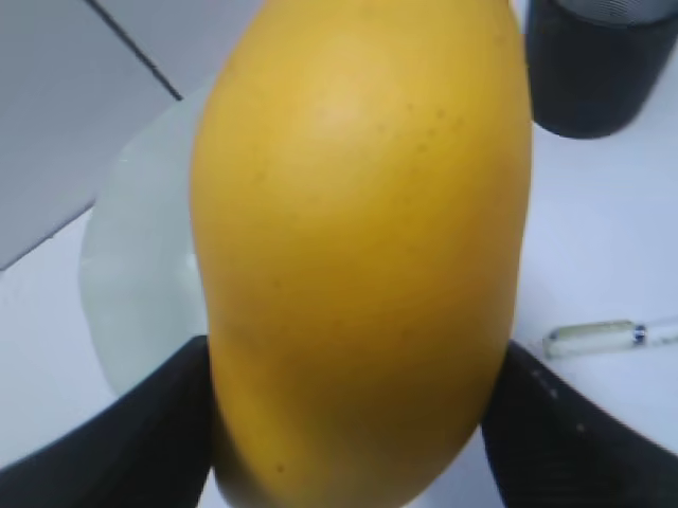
the plate @ (139, 275) vs the mango @ (360, 234) closest = The mango.
pixel (323, 301) depth from viewpoint = 0.073 m.
which farther pixel (421, 428) or pixel (207, 469) = Pixel (207, 469).
excess range of pixel (274, 491) relative to pixel (289, 176) = 0.026 m.
depth at pixel (322, 398) = 0.081 m.
depth of pixel (129, 313) = 0.308 m.
